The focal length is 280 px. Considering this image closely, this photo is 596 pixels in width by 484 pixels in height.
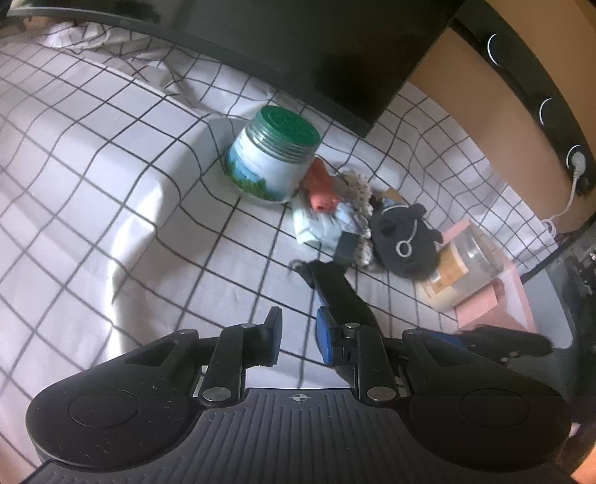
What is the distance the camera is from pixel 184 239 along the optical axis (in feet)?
0.70

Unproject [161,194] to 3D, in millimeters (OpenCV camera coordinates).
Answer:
(-105, -39, 191)

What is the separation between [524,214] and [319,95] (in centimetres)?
50.1

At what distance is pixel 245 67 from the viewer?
27.2cm

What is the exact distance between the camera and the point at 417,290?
13.23 inches

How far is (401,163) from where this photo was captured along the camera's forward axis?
39.8 centimetres

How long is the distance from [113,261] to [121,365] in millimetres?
126

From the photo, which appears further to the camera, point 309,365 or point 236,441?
point 309,365

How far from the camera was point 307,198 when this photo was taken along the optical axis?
0.993 feet

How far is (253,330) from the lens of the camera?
99mm

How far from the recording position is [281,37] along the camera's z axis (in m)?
0.25

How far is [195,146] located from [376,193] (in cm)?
27.9

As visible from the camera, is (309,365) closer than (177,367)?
No

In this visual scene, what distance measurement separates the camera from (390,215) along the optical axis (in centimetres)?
29.4

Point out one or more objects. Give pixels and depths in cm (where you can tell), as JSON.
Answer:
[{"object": "wall plug", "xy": [577, 160]}, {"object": "dark plush toy", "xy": [402, 242], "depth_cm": 28.4}, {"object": "checked sheet", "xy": [93, 168], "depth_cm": 17.3}, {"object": "clear jar", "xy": [462, 268]}, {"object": "pale blue packet", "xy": [317, 223], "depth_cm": 28.8}, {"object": "orange knit", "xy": [321, 186], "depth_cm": 29.8}]

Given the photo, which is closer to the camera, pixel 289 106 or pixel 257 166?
pixel 257 166

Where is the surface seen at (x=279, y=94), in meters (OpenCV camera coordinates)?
(-0.029, -0.220, 0.362)

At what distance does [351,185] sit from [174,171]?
0.22m
